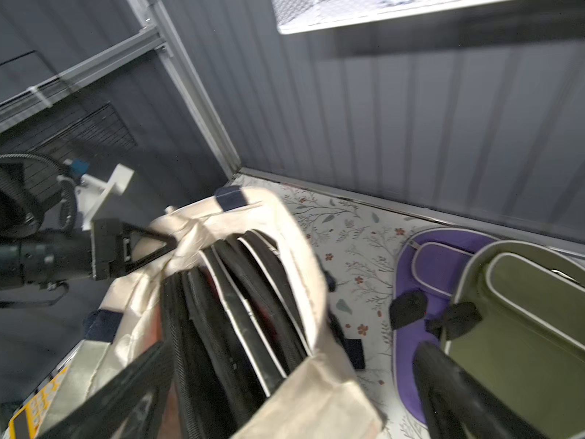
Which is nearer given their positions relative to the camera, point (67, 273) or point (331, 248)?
point (67, 273)

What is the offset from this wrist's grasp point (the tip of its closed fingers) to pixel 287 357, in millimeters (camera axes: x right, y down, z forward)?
(-7, 80, 153)

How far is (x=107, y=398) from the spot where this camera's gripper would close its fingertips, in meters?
0.059

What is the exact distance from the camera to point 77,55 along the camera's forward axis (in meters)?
0.498

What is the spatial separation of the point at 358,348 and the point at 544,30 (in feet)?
1.413

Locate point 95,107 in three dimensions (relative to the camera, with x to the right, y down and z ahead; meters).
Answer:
(-0.420, -0.223, 0.530)

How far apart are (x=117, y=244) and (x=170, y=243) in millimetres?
69

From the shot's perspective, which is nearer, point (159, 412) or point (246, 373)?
point (159, 412)

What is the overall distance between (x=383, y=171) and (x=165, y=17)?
0.590 meters

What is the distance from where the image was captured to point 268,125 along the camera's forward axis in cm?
61.0

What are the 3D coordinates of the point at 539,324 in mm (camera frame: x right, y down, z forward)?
(303, 120, 298)

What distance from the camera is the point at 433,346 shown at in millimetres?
89

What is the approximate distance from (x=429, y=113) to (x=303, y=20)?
233mm

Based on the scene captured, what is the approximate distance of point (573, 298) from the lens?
0.306 metres

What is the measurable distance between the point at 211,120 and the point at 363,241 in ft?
1.762

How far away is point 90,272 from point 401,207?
20.87 inches

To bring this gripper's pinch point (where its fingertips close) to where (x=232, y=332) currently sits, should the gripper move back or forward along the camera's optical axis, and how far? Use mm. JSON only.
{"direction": "forward", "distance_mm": 198}

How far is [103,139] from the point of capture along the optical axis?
21.71 inches

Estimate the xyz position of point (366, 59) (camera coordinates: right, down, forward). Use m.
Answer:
(0.117, -0.234, 0.380)

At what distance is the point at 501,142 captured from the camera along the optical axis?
35.2 centimetres

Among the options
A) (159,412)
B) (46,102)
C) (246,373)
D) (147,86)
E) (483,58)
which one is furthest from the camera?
(147,86)

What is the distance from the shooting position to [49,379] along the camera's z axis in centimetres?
53.5

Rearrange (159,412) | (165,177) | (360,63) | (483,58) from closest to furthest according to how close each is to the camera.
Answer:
1. (159,412)
2. (483,58)
3. (360,63)
4. (165,177)

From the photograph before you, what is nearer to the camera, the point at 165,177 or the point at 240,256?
the point at 240,256

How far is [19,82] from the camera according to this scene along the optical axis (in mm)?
444

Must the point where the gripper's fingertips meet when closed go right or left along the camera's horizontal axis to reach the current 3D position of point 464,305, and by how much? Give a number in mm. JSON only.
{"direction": "right", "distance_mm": 231}

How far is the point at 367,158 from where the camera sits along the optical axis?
50.5 centimetres
